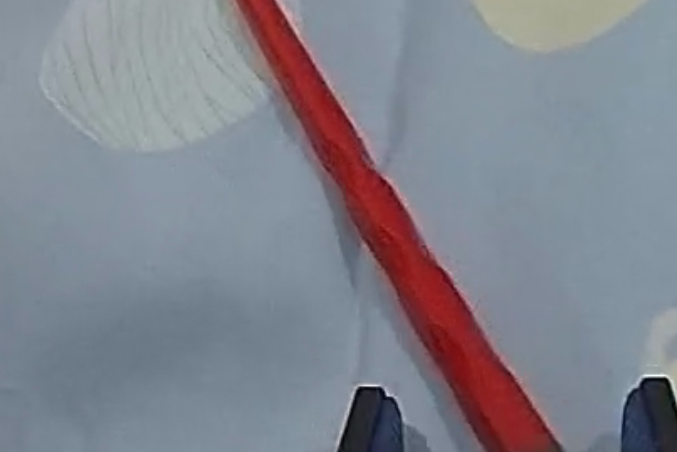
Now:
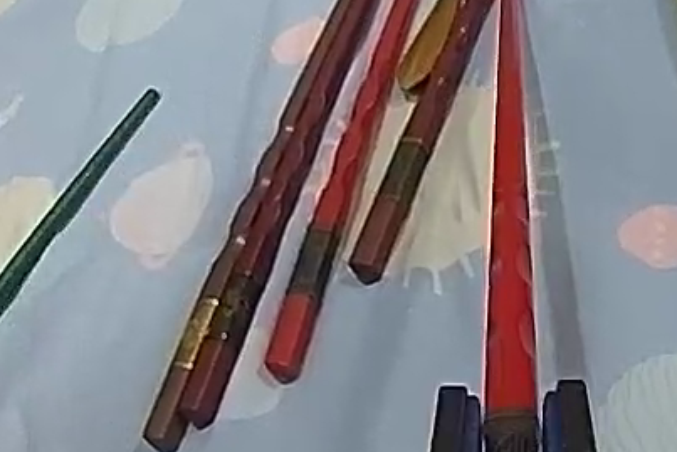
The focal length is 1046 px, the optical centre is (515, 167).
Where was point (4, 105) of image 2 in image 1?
out of view
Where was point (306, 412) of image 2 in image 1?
out of view
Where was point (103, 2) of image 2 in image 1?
out of view
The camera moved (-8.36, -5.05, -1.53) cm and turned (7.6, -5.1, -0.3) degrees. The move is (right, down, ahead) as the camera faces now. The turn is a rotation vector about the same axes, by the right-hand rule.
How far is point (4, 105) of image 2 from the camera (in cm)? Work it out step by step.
Match in image 1: out of view, so can't triangulate
Estimated depth: about 33.5 cm
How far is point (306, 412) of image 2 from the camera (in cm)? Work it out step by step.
Match in image 1: out of view, so can't triangulate
Estimated depth: about 22.7 cm
